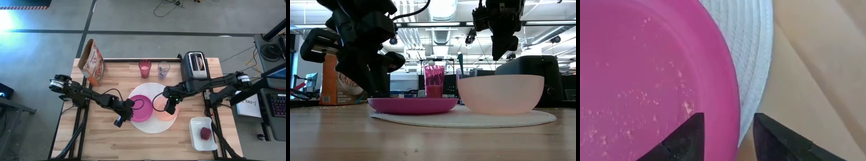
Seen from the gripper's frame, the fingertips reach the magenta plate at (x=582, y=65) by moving 8.8 centimeters left, 1.5 centimeters up and 4.4 centimeters forward.
